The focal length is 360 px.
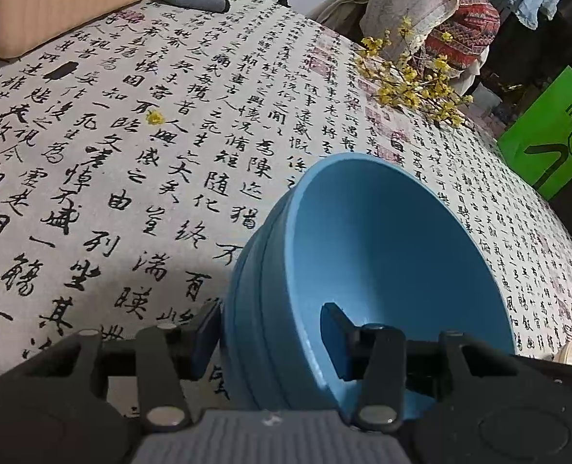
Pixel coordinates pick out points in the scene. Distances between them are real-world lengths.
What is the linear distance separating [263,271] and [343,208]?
8.2 cm

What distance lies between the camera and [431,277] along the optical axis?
19.4cm

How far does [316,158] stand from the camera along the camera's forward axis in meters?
0.360

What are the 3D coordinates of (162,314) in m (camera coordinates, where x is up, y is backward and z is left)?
(-0.050, -0.204, 0.073)

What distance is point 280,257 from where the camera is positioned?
10.6 centimetres

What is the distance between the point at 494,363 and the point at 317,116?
377 mm

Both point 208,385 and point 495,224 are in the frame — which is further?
point 495,224

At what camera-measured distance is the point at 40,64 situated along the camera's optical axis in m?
0.268

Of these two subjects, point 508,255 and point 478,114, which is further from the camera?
point 478,114

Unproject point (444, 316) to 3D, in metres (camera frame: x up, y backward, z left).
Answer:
(-0.048, -0.187, -0.089)

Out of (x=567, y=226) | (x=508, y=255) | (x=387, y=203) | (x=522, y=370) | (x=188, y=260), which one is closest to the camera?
(x=522, y=370)

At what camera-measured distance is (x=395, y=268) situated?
0.660ft

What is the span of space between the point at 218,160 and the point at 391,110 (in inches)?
13.89

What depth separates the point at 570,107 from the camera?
548mm

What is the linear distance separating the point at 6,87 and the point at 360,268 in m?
0.331

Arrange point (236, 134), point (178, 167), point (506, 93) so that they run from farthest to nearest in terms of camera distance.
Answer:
point (506, 93) → point (236, 134) → point (178, 167)

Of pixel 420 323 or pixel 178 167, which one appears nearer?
pixel 420 323

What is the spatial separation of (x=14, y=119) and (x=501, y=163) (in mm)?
828

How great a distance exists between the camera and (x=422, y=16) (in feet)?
2.918

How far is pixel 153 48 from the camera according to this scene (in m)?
0.352

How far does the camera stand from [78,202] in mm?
216

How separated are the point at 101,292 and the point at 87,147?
0.119 m

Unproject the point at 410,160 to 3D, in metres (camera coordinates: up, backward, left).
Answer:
(0.094, -0.456, -0.165)
